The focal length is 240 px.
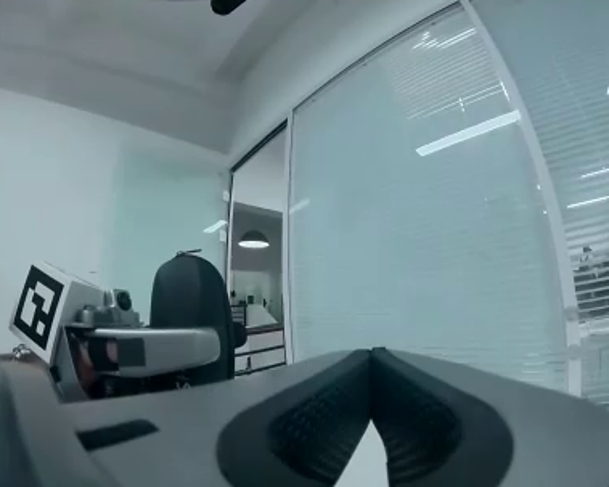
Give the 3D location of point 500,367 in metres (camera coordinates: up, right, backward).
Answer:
(-0.334, 0.481, -0.456)

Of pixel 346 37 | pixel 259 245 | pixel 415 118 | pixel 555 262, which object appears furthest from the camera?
pixel 259 245

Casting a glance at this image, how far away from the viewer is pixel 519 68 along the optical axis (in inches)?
16.87

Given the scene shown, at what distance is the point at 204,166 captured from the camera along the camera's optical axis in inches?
77.90

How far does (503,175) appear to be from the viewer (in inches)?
19.23

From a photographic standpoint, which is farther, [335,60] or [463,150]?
[335,60]

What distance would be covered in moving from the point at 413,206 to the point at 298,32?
5.913ft

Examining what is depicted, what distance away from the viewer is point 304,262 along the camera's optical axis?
112.0cm

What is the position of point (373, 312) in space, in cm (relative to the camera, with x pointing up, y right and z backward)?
(-24.1, 23.0, -79.6)

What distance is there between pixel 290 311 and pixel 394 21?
1466mm

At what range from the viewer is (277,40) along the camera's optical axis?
185.6cm

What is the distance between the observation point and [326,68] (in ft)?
3.788

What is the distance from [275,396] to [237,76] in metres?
2.938

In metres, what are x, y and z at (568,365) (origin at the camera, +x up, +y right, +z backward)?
(-0.307, 0.585, -0.322)

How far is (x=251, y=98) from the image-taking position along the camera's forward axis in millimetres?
1968

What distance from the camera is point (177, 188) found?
72.30 inches

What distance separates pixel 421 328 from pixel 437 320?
2.37 inches

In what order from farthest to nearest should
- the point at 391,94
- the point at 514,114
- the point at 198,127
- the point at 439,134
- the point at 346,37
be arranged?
the point at 198,127 > the point at 346,37 > the point at 391,94 > the point at 439,134 > the point at 514,114

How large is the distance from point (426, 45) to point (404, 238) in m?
0.779

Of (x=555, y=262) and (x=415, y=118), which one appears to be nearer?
(x=555, y=262)

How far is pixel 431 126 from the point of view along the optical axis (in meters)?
0.673

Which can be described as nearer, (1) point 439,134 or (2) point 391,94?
(1) point 439,134

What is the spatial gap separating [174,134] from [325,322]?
6.919 feet
